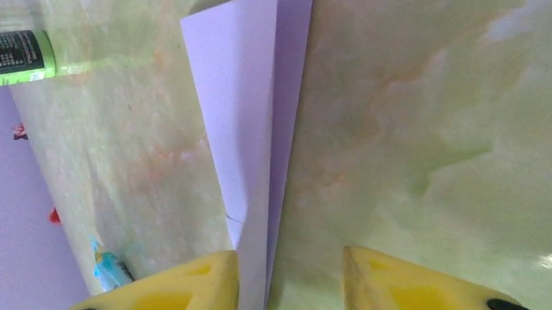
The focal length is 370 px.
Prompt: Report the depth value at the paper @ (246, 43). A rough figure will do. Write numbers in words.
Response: six inches

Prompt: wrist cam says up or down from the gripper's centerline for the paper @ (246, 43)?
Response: up

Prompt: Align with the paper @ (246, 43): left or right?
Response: left

